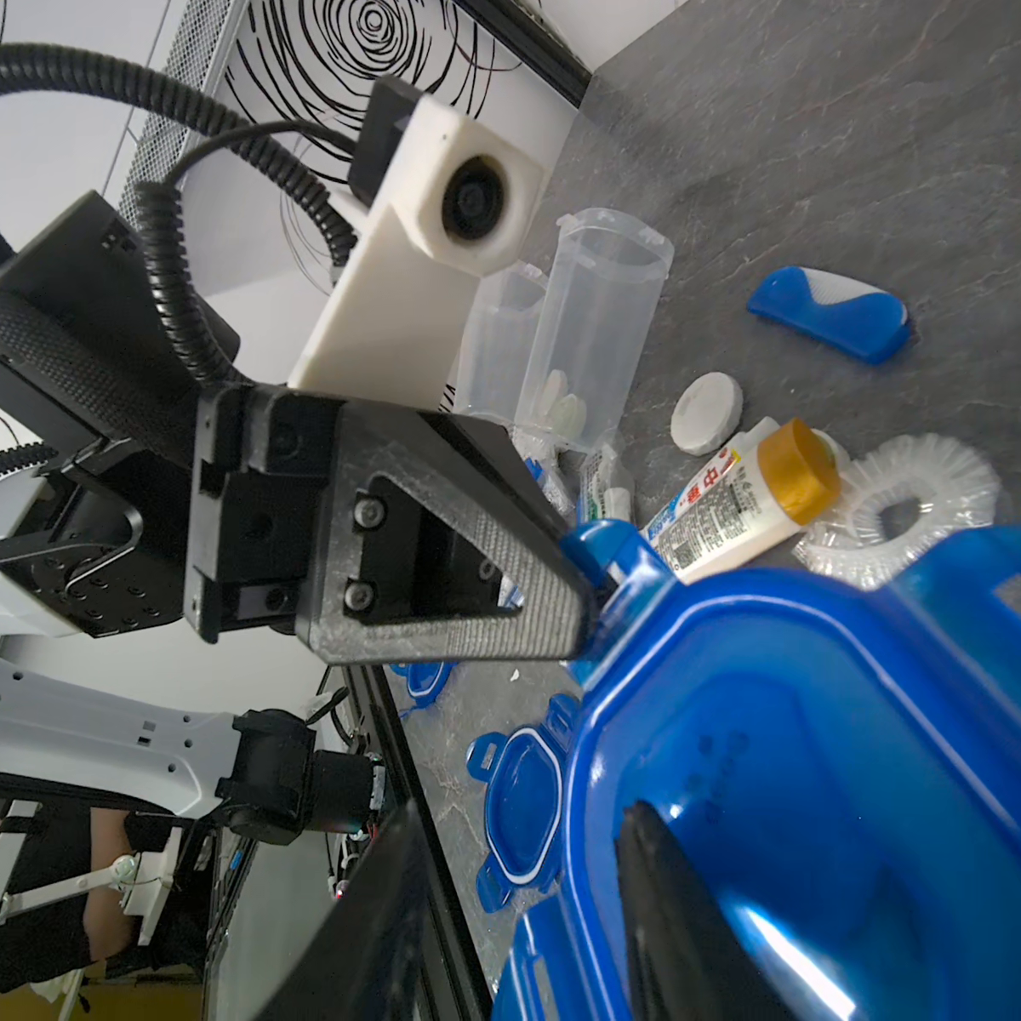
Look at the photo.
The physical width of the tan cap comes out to 1.1 in.
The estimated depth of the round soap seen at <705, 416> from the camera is 12.8 in.
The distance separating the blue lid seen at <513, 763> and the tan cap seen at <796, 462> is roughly 10.1 in.
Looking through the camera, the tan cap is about 9.2 in away.
